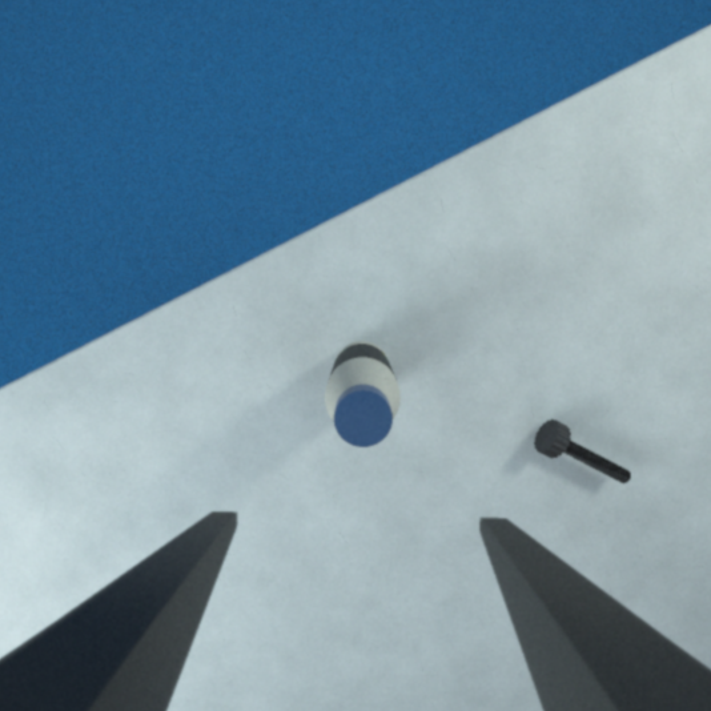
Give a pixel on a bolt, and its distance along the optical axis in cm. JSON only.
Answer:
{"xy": [559, 441], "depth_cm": 31.6}

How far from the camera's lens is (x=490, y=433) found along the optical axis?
345 mm

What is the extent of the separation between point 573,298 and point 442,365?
0.11 metres

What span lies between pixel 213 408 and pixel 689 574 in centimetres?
42.8

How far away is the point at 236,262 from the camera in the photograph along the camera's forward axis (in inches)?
48.53

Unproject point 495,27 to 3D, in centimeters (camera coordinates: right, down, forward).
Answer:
(37.8, -88.5, 112.1)

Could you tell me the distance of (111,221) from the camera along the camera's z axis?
1.22 meters

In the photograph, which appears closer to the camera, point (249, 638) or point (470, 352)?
point (470, 352)

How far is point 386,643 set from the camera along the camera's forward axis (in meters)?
0.38

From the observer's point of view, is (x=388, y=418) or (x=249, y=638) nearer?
(x=388, y=418)

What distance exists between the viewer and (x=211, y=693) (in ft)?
1.28

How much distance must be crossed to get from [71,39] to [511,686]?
167.4 centimetres

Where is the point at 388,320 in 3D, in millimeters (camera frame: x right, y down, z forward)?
(26, -28, 330)

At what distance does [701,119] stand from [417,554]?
0.40 metres

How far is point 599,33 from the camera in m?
1.12

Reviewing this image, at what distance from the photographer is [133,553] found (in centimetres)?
36.7

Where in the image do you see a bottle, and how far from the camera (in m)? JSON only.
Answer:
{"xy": [362, 401], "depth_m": 0.210}

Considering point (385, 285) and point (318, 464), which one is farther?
point (318, 464)

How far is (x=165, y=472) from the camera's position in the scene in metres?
0.35
